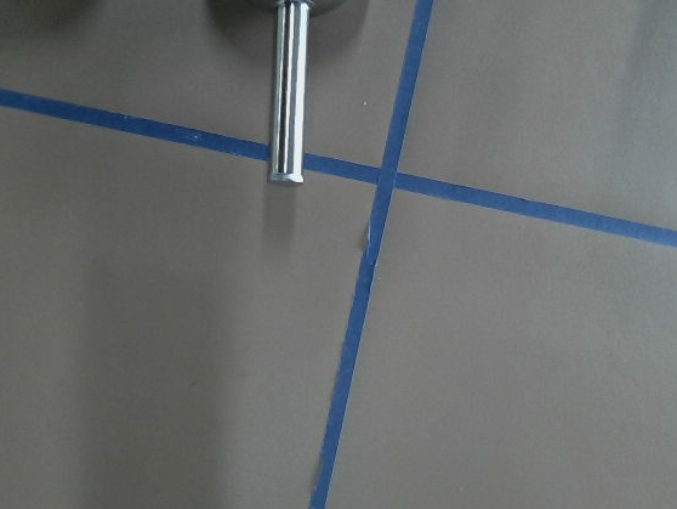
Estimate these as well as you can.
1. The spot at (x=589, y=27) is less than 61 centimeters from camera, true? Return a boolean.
true
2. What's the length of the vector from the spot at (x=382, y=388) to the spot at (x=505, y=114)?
around 18.6 centimeters
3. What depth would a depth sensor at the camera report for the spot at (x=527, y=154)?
around 35.0 centimeters
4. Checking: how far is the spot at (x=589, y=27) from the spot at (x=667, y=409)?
around 24.9 centimeters
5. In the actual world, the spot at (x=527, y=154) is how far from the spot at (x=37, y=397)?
around 33.8 centimeters
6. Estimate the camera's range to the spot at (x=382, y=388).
around 35.5 centimeters
